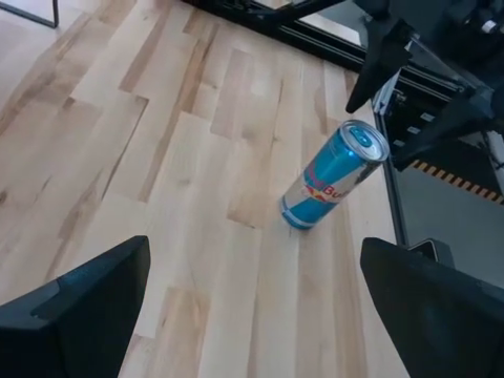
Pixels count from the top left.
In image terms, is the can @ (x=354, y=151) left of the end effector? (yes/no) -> No
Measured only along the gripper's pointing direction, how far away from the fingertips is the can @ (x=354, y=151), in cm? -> That'd be 20.9 cm.
